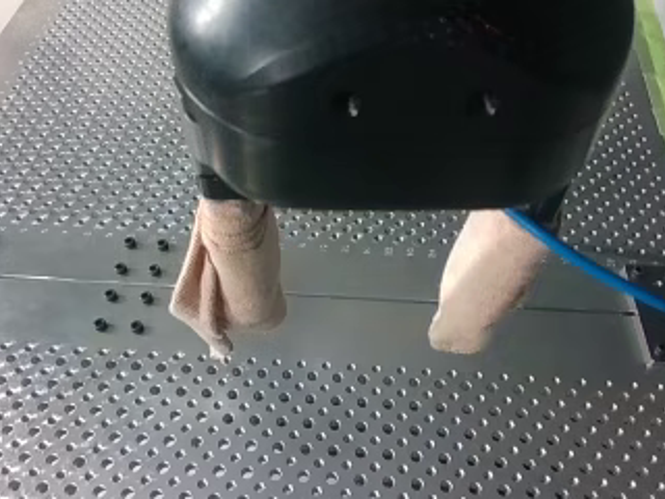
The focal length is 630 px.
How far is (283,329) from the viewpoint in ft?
1.713

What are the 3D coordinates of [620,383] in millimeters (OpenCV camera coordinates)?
(225, 105, 493)

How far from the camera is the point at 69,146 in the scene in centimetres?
66.6

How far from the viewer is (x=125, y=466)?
1.455 ft

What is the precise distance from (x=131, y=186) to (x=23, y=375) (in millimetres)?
217

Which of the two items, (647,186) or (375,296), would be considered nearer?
(375,296)

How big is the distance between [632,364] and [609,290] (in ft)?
0.246

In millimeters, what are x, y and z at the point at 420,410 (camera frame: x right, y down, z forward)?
(67, 122, 476)

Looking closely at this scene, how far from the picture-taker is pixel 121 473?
0.441 metres

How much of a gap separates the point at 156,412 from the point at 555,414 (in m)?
0.301

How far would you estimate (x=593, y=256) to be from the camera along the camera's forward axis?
576 mm

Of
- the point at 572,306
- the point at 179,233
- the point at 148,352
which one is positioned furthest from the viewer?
the point at 179,233

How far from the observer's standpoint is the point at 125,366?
496mm

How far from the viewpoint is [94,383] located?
1.597ft

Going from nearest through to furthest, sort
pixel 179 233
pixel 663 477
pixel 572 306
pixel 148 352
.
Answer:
pixel 663 477 < pixel 148 352 < pixel 572 306 < pixel 179 233

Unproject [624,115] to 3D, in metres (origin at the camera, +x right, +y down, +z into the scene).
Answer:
(0.324, -0.149, 0.710)

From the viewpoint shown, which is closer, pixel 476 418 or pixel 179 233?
pixel 476 418

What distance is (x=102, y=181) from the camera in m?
0.633

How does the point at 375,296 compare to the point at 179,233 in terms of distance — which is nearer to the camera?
the point at 375,296

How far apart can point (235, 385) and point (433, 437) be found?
155 millimetres

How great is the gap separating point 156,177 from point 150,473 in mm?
307

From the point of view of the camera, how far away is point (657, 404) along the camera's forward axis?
0.481m

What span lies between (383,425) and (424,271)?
15.4 cm
